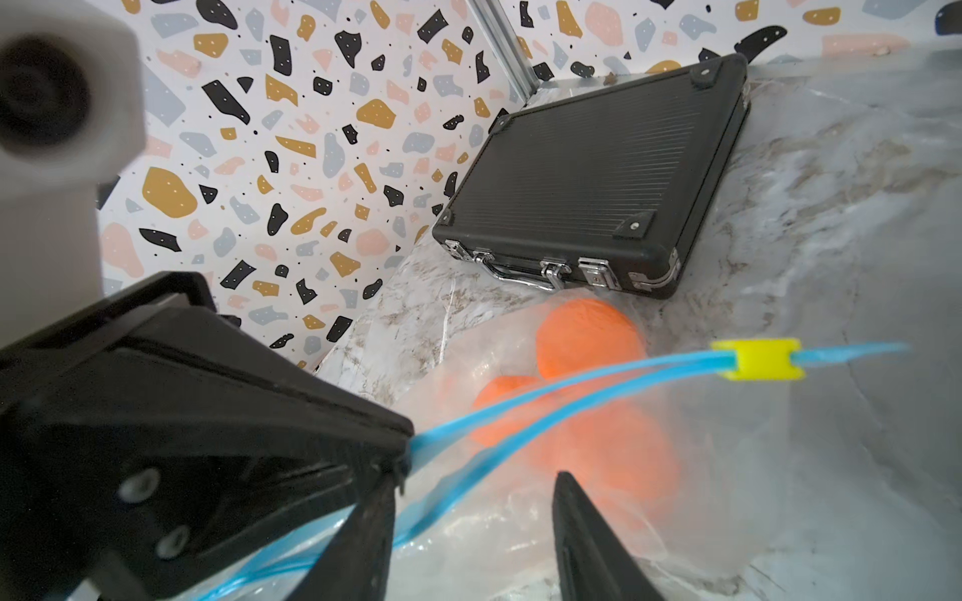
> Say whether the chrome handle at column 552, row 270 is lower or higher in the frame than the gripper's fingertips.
Higher
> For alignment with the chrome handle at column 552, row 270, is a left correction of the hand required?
No
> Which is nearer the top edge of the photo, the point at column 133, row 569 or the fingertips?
The fingertips
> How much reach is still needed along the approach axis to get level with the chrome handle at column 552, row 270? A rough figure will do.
About 9 inches
